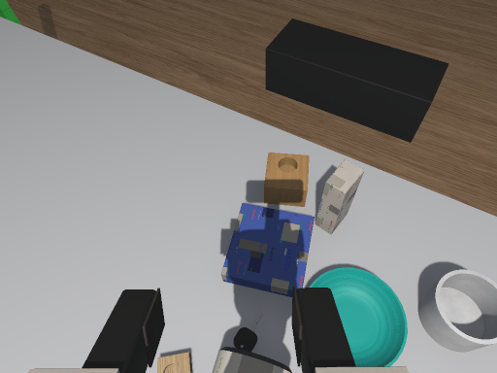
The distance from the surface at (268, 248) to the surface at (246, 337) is 4.6 in.
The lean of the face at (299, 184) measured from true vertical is 89°.
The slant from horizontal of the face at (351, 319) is 0°.
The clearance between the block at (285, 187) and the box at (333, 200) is 1.2 in.
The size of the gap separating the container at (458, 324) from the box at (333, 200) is 5.5 in.
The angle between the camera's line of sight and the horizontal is 57°.
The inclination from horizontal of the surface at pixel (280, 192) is 89°.
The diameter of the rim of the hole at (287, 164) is 1.2 in.
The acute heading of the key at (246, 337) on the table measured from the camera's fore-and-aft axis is 36°.
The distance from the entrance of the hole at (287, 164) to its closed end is 0.7 in.
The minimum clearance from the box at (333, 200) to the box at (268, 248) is 0.2 in.
